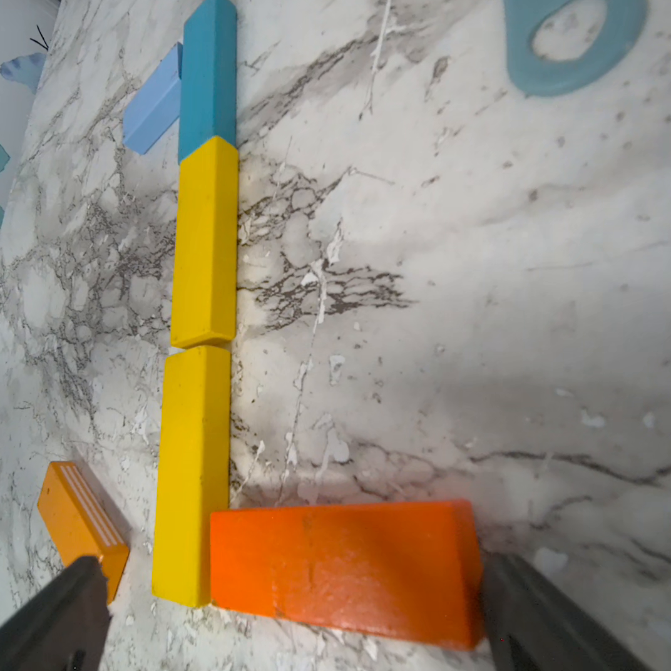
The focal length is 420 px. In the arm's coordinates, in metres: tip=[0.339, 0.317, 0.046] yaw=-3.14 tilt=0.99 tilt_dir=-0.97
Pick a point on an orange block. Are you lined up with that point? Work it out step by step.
Orange block: at (337, 570)
Going straight down, the gripper lands at: (346, 568)
Gap right in the image ~ -0.003 m
Gap up in the image ~ -0.001 m
Image right, in the arm's axes = (cos(yaw), sin(yaw)) = (cos(-3.14), sin(-3.14)) = (-1.000, -0.002)
Image up, in the arm's axes = (-sin(yaw), cos(yaw)) = (0.002, -1.000)
Move = gap right * image right + gap up * image up = -0.003 * (-1.000, -0.002) + (-0.001) * (0.002, -1.000) = (0.003, 0.001) m
New position = tip + move = (0.339, 0.317) + (0.003, 0.001) = (0.342, 0.318) m
Distance to move = sqrt(0.003**2 + 0.001**2) = 0.003 m
Lined up (within 0.02 m)? 0.003 < 0.02, so yes
